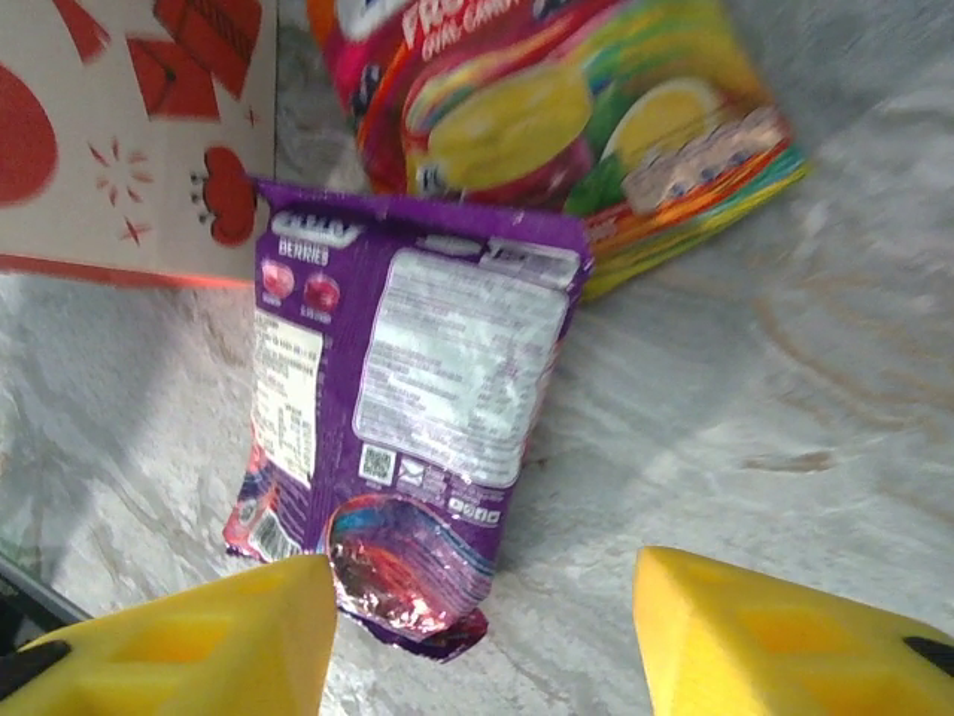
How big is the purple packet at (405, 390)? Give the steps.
Real size: about 14.9 cm
Endpoints: (376, 636), (427, 204)
Size in pixels = sqrt((427 - 376)^2 + (636 - 204)^2) = 435 px
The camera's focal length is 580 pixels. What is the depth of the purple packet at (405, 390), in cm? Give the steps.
Depth = focal length * real size / size in pixels = 580 * 14.9 / 435 = 19.9 cm
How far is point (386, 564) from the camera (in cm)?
19.0
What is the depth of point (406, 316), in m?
0.181
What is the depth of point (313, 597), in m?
0.082
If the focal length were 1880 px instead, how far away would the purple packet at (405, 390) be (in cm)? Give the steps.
Depth = focal length * real size / size in pixels = 1880 * 14.9 / 435 = 64.4 cm
